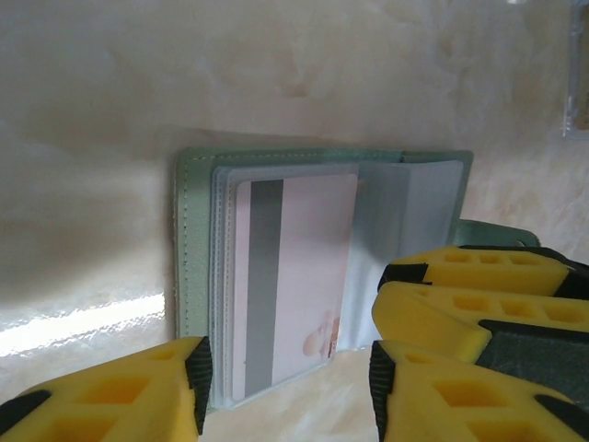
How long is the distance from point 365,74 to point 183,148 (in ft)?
0.260

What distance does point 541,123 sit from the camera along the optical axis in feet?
0.800

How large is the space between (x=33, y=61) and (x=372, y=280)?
14.7 centimetres

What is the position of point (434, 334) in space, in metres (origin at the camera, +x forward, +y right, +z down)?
(0.105, 0.043, 0.032)

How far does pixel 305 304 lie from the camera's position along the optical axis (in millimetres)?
148

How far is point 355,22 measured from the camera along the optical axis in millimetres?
133

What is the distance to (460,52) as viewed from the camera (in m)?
0.172

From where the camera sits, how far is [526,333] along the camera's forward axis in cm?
9.1

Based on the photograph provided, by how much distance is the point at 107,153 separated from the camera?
0.100 m

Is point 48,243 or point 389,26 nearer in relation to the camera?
point 48,243

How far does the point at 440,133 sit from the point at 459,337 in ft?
0.387

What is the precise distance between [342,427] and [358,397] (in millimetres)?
21

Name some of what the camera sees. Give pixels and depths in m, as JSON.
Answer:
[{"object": "grey-green bifold", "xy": [193, 239], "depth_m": 0.120}, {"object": "pale pink credit card", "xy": [304, 276], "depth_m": 0.144}]

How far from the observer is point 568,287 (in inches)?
4.92

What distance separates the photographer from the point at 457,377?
7.1cm

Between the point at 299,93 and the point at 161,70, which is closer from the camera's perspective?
the point at 161,70

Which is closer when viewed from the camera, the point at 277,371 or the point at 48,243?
the point at 48,243

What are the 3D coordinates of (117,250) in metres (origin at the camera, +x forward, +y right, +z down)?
(0.109, -0.052, 0.008)
